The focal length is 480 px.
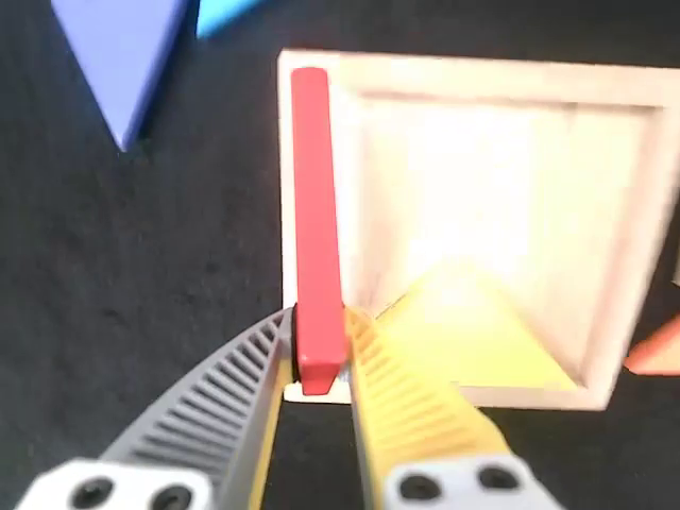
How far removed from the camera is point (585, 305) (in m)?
0.17

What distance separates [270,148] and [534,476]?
0.576ft

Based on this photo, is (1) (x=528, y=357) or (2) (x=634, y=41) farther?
(1) (x=528, y=357)

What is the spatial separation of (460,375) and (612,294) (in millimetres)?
60

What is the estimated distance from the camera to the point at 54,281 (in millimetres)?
169

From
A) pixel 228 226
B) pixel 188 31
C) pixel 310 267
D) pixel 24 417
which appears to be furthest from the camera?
pixel 24 417

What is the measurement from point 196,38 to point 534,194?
0.384ft

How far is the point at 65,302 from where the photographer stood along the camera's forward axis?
0.17m

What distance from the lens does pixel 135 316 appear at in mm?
175

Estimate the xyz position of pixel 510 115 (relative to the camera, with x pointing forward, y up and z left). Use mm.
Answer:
(152, 42, -57)

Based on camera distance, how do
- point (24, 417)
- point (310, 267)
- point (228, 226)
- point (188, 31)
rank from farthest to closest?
point (24, 417)
point (228, 226)
point (188, 31)
point (310, 267)

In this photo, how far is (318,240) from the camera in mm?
112

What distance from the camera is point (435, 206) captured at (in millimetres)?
161

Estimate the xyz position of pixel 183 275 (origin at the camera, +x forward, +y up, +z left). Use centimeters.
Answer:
(17.0, -0.9, 5.1)

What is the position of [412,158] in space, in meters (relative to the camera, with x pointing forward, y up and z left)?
(0.155, 0.029, -0.027)

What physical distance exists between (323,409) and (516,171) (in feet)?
0.38

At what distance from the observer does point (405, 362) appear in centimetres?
10.7

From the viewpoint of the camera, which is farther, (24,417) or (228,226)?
(24,417)

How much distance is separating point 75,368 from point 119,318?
29 millimetres

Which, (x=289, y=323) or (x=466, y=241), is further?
(x=466, y=241)

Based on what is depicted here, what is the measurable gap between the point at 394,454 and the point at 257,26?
4.74 inches

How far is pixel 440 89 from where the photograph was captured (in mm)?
146

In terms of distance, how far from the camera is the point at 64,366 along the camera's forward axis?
0.598 feet
